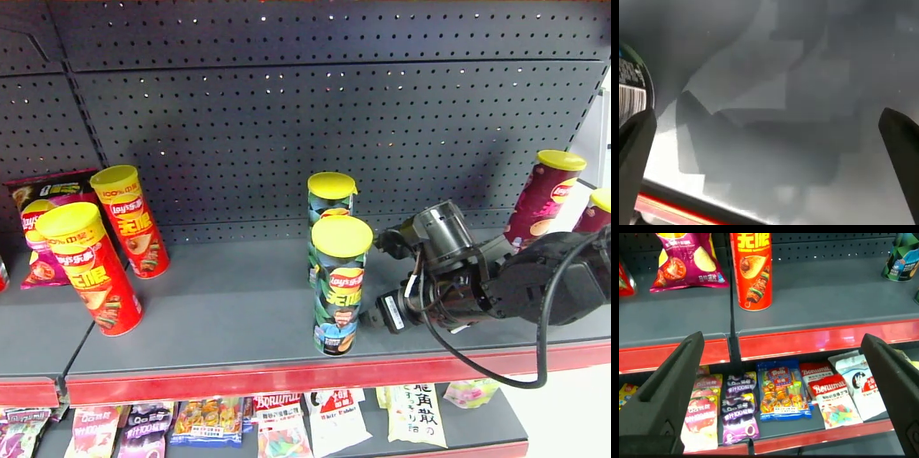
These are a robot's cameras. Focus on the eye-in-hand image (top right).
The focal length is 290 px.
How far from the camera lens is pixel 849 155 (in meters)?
0.166

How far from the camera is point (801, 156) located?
162mm

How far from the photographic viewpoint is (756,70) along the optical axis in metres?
0.160

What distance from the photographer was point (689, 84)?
15.4 centimetres

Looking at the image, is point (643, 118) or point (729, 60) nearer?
point (643, 118)

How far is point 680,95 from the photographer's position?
153 millimetres

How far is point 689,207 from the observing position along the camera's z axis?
15.5 cm

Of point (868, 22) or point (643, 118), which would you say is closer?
point (643, 118)

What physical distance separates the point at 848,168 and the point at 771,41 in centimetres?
8.3

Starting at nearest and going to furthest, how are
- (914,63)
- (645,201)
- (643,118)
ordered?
1. (643,118)
2. (645,201)
3. (914,63)

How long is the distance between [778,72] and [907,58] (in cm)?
7.4

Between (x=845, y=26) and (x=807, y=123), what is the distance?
5.8cm

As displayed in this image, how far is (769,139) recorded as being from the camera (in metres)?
0.160

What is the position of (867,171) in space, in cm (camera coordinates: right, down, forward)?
(5.5, 3.4, 16.7)

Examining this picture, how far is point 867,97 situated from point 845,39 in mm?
35

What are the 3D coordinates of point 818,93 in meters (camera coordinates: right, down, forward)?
(0.027, -0.010, 0.164)

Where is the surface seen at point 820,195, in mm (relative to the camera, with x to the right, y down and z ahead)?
(28, 46, 162)

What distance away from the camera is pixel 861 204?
16.5cm

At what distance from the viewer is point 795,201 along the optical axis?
6.29 inches

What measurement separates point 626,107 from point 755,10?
86mm

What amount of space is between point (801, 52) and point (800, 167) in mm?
64

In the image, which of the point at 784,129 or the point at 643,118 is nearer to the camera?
the point at 643,118

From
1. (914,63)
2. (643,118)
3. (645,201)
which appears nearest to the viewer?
(643,118)
